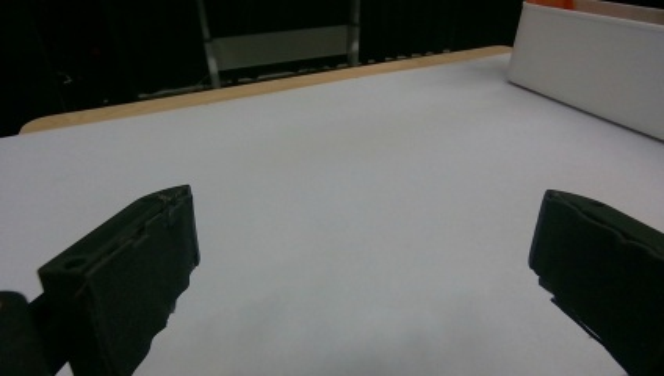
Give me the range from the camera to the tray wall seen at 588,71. Around 359 millimeters.
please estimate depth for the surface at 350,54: I'd say 1869 millimeters.
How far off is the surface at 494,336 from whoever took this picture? Its depth is about 168 millimeters.
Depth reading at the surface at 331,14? Its depth is about 1747 millimeters.
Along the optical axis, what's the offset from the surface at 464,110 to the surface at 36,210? Estimated -139 millimeters.
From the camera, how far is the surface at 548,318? Depth: 176 millimeters.
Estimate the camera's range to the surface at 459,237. That's 223 millimeters.
